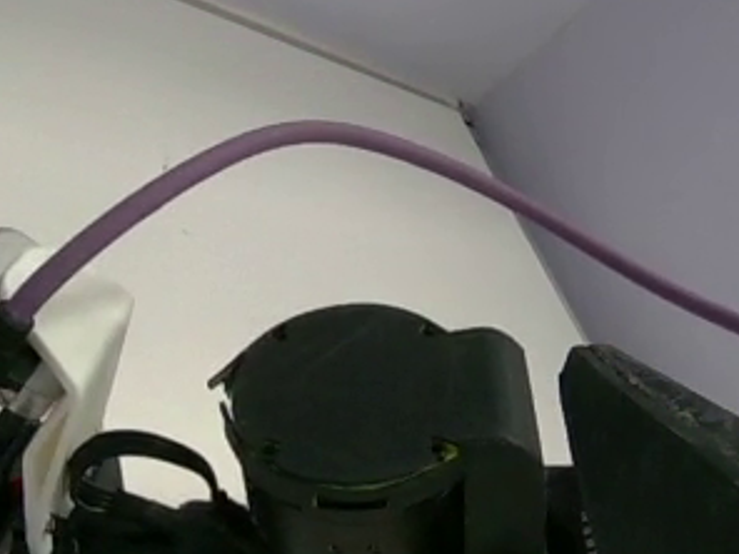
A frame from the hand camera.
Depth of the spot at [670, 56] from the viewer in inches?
I'd say 37.9 in.

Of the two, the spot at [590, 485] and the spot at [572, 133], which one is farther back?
The spot at [572, 133] is the farther one.

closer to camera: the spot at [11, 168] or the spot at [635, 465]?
The spot at [635, 465] is closest.

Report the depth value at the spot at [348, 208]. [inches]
That's 29.2 in.

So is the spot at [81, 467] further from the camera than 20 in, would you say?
No.

